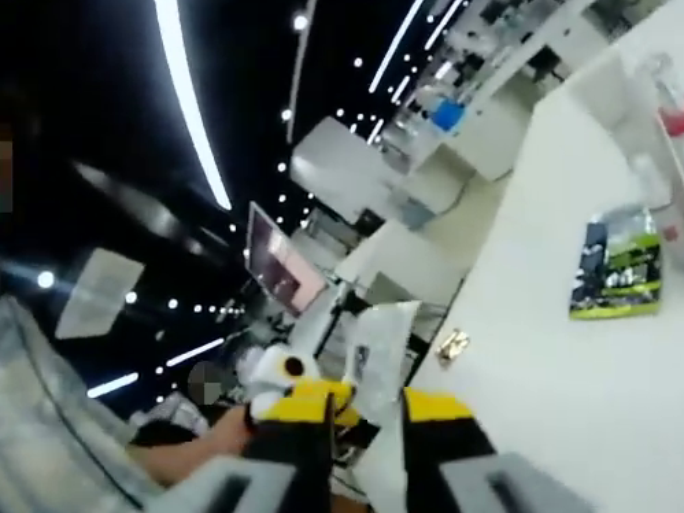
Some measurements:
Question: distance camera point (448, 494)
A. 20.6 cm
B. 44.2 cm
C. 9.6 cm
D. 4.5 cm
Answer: D

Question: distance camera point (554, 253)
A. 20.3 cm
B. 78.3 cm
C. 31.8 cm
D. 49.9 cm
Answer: C

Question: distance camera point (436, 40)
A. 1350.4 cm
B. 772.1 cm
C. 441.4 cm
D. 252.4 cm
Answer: C

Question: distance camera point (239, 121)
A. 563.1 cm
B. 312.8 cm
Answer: B

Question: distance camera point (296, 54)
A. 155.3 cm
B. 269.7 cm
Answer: B

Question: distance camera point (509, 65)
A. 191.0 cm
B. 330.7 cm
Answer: A

